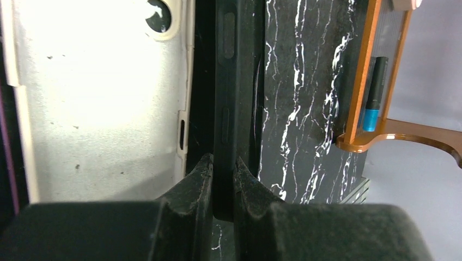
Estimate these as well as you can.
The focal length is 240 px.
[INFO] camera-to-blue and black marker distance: 0.33 m
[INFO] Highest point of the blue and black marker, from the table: 0.04 m
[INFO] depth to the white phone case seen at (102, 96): 0.11 m
